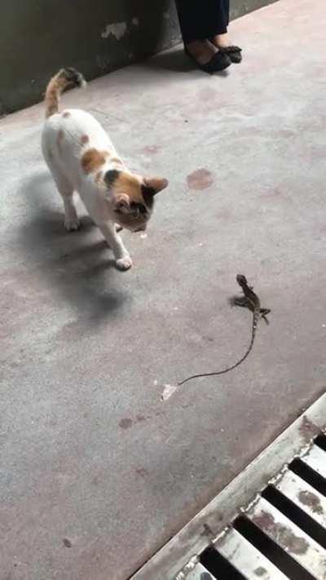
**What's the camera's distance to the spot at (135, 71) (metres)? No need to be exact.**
3.1 metres

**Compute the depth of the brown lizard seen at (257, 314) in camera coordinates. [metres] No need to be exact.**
2.0 metres

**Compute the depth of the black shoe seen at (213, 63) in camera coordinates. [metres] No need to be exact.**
3.0 metres

